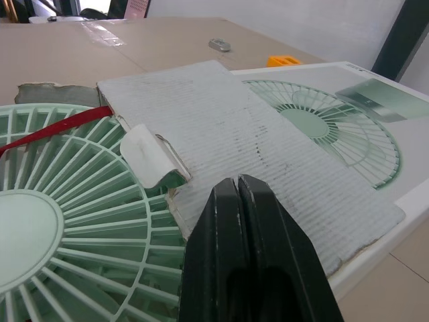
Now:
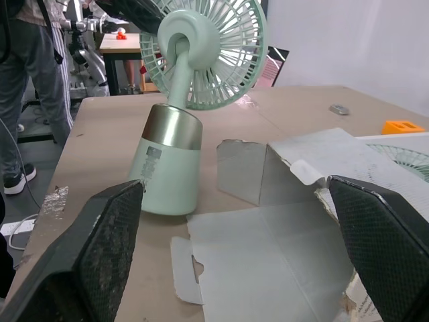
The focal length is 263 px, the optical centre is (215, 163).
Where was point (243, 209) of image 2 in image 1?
hidden
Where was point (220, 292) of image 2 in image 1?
out of view
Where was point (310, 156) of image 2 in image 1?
[166, 112]
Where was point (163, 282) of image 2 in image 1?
out of view
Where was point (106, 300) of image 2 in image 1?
on the gripper
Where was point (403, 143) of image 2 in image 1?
[291, 80]
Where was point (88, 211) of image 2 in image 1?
on the gripper
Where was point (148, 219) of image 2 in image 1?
out of view
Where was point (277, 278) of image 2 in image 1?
hidden
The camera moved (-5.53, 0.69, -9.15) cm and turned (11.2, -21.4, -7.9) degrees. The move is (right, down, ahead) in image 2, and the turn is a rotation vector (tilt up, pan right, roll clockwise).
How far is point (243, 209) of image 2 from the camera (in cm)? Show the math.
Match in image 1: hidden, so can't triangulate
Depth: about 29.8 cm
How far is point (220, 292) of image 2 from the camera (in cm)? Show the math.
Match in image 1: out of view, so can't triangulate
Depth: about 21.1 cm
